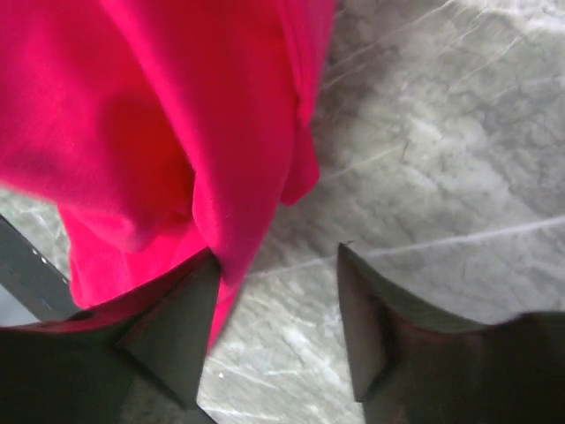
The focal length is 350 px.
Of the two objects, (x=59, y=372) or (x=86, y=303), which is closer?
(x=59, y=372)

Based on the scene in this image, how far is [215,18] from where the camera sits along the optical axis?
4.02 inches

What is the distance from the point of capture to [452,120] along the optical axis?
0.12 m

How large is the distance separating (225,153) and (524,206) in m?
0.10

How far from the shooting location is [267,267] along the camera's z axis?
0.19 meters

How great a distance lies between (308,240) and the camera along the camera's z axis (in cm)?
16.9

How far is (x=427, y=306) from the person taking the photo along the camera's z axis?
84 millimetres

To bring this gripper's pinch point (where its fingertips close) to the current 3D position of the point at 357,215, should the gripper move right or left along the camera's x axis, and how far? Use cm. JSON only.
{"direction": "right", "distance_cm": 3.5}

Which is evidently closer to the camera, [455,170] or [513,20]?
[513,20]

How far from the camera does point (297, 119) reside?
127mm

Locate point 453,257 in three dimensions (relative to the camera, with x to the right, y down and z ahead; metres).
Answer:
(0.066, 0.019, 0.140)

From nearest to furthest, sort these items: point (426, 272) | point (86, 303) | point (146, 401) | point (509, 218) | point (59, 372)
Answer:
point (59, 372)
point (146, 401)
point (509, 218)
point (426, 272)
point (86, 303)

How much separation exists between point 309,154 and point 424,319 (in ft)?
0.28

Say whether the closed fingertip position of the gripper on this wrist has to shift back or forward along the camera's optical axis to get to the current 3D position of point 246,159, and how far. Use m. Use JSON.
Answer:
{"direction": "back", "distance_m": 0.030}

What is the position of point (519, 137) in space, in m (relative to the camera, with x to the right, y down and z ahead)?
(0.074, -0.023, 0.110)

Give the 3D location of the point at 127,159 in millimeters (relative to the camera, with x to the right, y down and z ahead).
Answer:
(-60, -19, 129)

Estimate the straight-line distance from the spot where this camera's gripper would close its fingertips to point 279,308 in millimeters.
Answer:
66

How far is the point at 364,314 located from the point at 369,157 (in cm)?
6.5

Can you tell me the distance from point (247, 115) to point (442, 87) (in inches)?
2.55

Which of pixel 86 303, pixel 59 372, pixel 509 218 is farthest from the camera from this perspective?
pixel 86 303

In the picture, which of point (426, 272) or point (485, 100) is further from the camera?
point (426, 272)

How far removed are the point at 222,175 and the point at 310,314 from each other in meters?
0.11

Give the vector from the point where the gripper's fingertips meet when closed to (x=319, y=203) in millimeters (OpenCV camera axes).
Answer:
(19, -21, 6)

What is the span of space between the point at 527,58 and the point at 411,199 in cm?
5.8

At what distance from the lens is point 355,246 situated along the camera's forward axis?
158 millimetres

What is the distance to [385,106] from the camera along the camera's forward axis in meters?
0.12

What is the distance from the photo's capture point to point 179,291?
9.6cm
